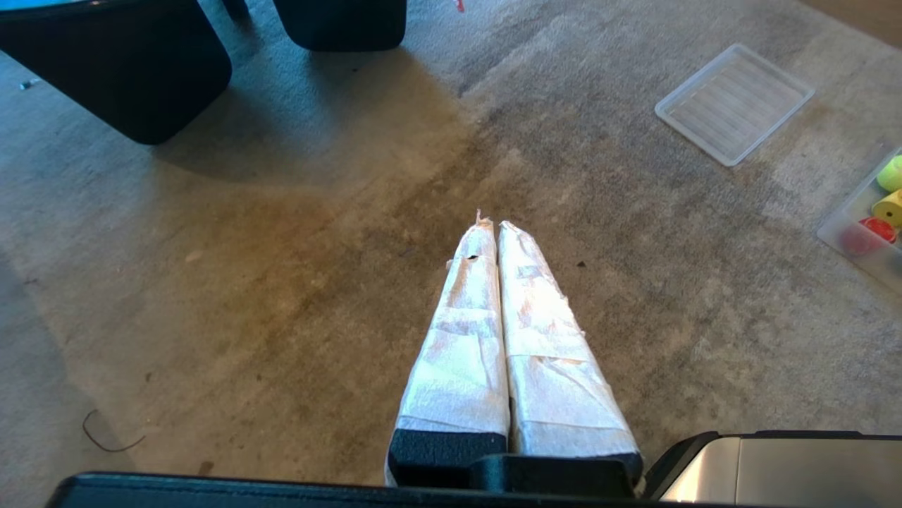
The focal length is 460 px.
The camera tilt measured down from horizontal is 65 degrees.
